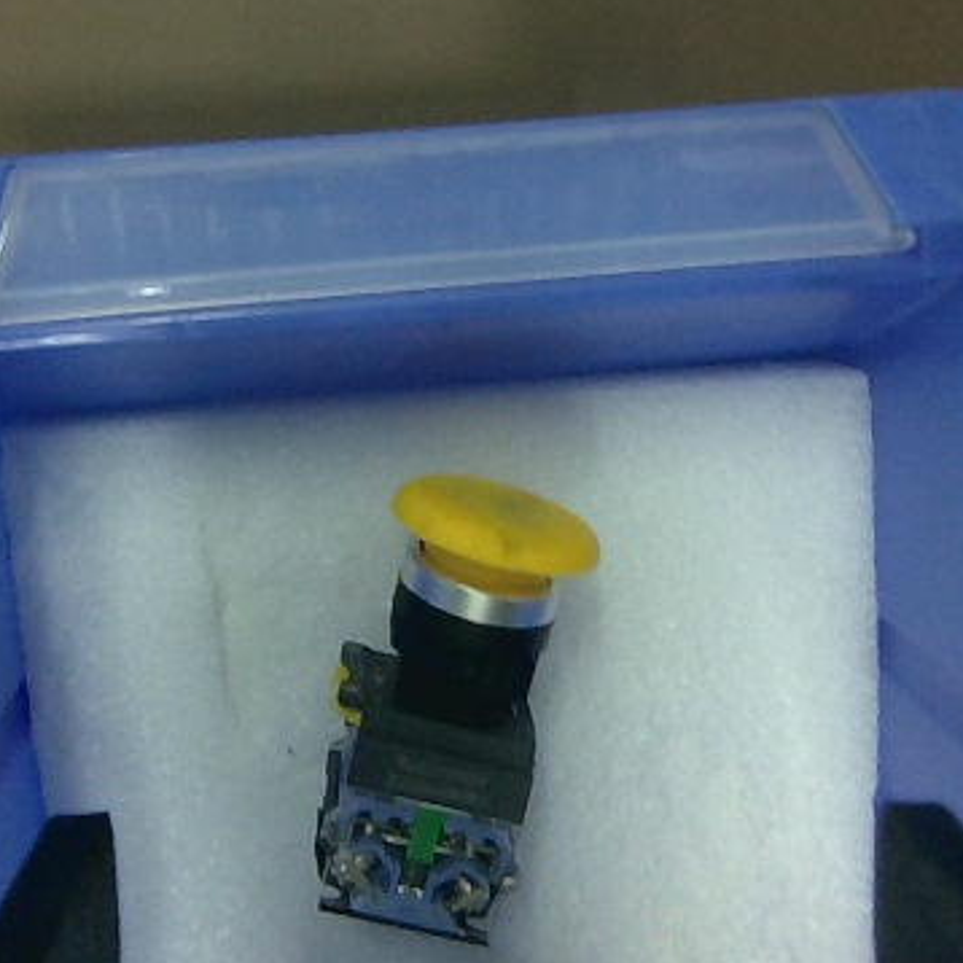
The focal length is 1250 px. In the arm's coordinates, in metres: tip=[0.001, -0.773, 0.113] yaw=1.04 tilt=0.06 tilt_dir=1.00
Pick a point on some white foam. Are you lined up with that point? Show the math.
White foam: at (205, 550)
Spot straight below the gripper: (440, 677)
Offset right in the image ≈ -0.044 m
Offset up in the image ≈ 0.017 m
Image right, in the arm's axes = (cos(yaw), sin(yaw)) = (cos(1.04), sin(1.04)) = (0.506, 0.862)
Image up, in the arm's axes = (-sin(yaw), cos(yaw)) = (-0.862, 0.506)
Move = offset right * image right + offset up * image up = -0.044 * (0.506, 0.862) + 0.017 * (-0.862, 0.506) = (-0.037, -0.029) m
Target = tip + move = (0.001, -0.773) + (-0.037, -0.029) = (-0.036, -0.802) m
Length of the move = sqrt((-0.037)^2 + (-0.029)^2) = 0.047 m
Lined up (within 0.02 m)? 0.047 >= 0.02, so no
